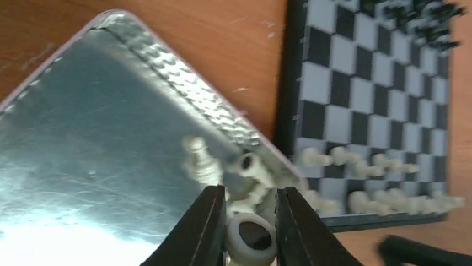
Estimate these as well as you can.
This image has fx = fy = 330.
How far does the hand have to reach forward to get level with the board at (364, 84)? 8.8 in
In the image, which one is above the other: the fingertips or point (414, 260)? The fingertips
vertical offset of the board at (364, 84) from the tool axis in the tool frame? Down: 2.4 in
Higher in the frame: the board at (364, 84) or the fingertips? The board at (364, 84)
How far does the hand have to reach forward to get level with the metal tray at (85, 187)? 2.9 in
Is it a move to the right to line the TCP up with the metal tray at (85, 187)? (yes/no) No
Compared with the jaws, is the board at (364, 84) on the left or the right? Right
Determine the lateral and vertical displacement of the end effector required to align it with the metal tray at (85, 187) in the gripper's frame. Left: 3.8 in; down: 2.4 in
